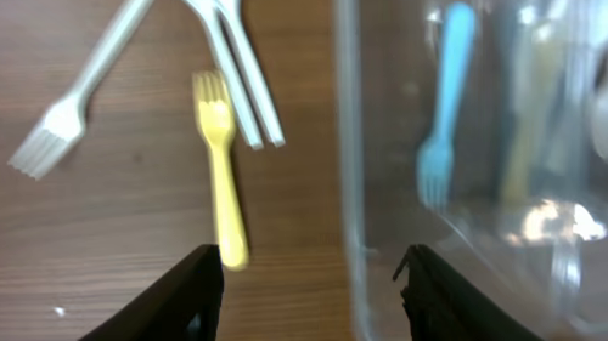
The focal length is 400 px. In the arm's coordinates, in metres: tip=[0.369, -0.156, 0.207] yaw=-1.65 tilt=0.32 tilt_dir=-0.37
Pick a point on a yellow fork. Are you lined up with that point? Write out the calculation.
Yellow fork: pixel (210, 92)
Where the gripper would land: (291, 123)
Offset right in the picture ≈ -0.060 m
Offset up in the picture ≈ 0.024 m
Picture right, in the arm's axes = (cos(yaw), sin(yaw)) = (cos(-1.65), sin(-1.65)) = (-0.079, -0.997)
Picture up, in the arm's axes = (-sin(yaw), cos(yaw)) = (0.997, -0.079)
Move = offset right · picture right + offset up · picture up = -0.060 · (-0.079, -0.997) + 0.024 · (0.997, -0.079) = (0.029, 0.058) m
New position = tip + move = (0.369, -0.156) + (0.029, 0.058) = (0.398, -0.098) m
Length of the move = √(0.029² + 0.058²) = 0.065 m
Lined up (within 0.02 m)? 0.065 ≥ 0.02, so no
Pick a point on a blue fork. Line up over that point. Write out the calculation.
Blue fork: pixel (434, 154)
Where the gripper would land: (291, 123)
Offset right in the picture ≈ 0.118 m
Offset up in the picture ≈ -0.027 m
Picture right, in the arm's axes = (cos(yaw), sin(yaw)) = (cos(-1.65), sin(-1.65)) = (-0.079, -0.997)
Picture up, in the arm's axes = (-sin(yaw), cos(yaw)) = (0.997, -0.079)
Move = offset right · picture right + offset up · picture up = 0.118 · (-0.079, -0.997) + (-0.027) · (0.997, -0.079) = (-0.036, -0.116) m
New position = tip + move = (0.369, -0.156) + (-0.036, -0.116) = (0.333, -0.272) m
Length of the move = √((-0.036)² + (-0.116)²) = 0.121 m
Lined up to begin with (within 0.02 m)? 0.121 ≥ 0.02, so no
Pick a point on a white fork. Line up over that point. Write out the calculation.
White fork: pixel (58, 130)
Where the gripper would land: (291, 123)
Offset right in the picture ≈ -0.173 m
Offset up in the picture ≈ -0.004 m
Picture right, in the arm's axes = (cos(yaw), sin(yaw)) = (cos(-1.65), sin(-1.65)) = (-0.079, -0.997)
Picture up, in the arm's axes = (-sin(yaw), cos(yaw)) = (0.997, -0.079)
Move = offset right · picture right + offset up · picture up = -0.173 · (-0.079, -0.997) + (-0.004) · (0.997, -0.079) = (0.010, 0.173) m
New position = tip + move = (0.369, -0.156) + (0.010, 0.173) = (0.379, 0.017) m
Length of the move = √(0.010² + 0.173²) = 0.173 m
Lined up to begin with (within 0.02 m)? 0.173 ≥ 0.02, so no
